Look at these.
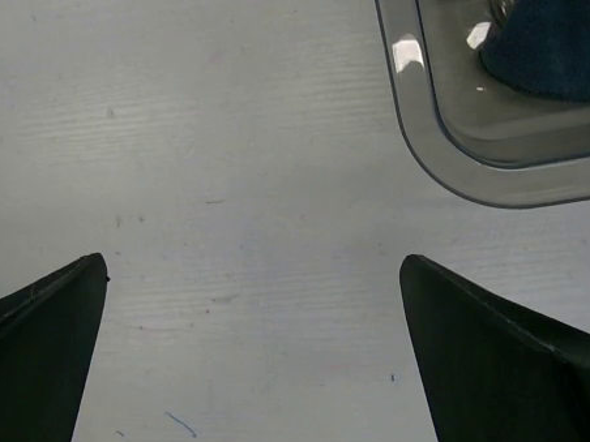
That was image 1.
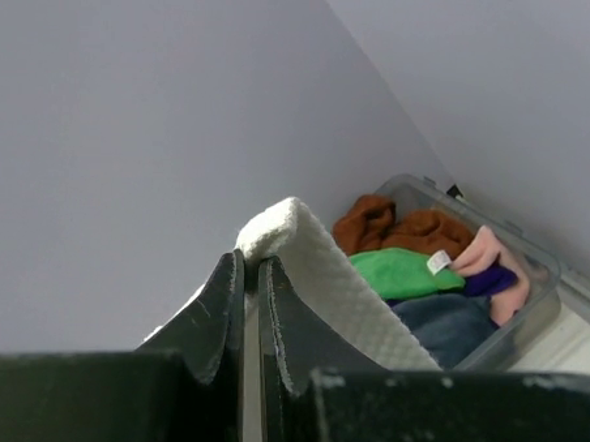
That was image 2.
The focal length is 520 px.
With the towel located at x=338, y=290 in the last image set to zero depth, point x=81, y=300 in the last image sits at 77 cm.
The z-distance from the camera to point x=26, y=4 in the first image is 29 cm.
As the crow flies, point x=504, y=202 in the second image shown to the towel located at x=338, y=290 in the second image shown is 77 cm.
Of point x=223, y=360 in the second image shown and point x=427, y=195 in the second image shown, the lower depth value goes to point x=223, y=360 in the second image shown.
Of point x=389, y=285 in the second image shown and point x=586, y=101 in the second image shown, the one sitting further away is point x=389, y=285 in the second image shown.
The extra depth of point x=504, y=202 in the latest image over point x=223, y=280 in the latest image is 72 cm.
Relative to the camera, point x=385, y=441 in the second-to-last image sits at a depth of 30 cm.
